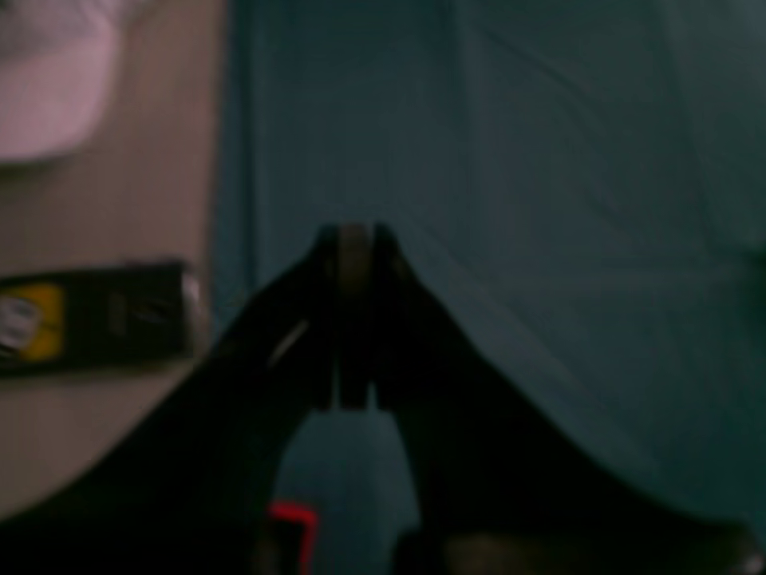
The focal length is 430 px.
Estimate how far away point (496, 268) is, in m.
0.27
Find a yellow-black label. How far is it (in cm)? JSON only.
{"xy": [83, 320], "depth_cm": 27.5}
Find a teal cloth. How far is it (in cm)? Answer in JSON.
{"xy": [594, 200], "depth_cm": 26.9}
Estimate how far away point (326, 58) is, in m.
0.31
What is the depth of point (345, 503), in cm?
24.8
